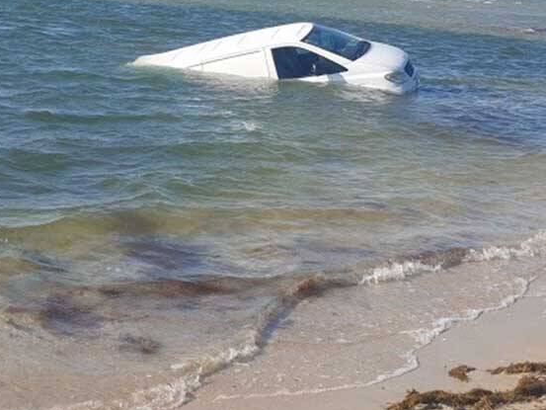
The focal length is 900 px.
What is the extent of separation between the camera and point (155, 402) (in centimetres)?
603

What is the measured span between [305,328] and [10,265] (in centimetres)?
293

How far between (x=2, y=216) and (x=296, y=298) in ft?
12.2

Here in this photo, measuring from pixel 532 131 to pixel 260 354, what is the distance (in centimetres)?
1157

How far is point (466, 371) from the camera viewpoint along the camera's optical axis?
257 inches

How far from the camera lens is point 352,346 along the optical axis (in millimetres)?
7052

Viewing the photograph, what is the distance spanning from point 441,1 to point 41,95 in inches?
2243

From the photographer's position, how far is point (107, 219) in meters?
9.95

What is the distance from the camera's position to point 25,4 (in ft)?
125

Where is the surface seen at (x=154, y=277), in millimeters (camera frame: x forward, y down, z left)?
(8452, 665, 1096)

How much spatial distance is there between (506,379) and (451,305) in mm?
1610

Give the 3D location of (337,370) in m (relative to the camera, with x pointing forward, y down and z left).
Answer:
(6.59, 1.20, -0.47)

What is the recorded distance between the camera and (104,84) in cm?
1915

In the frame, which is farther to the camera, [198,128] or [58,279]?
[198,128]

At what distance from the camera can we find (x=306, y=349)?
6.99 metres

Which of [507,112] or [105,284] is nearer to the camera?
[105,284]

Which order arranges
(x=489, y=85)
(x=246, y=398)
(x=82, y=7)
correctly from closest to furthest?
(x=246, y=398), (x=489, y=85), (x=82, y=7)

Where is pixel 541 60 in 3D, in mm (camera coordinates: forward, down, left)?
(30056, -4923, -9188)

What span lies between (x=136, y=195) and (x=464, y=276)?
424 centimetres

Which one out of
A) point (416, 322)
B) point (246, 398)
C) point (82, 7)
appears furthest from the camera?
point (82, 7)

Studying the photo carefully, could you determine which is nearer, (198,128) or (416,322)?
(416,322)

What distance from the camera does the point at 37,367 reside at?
651 centimetres

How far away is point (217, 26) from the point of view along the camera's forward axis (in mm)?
34808
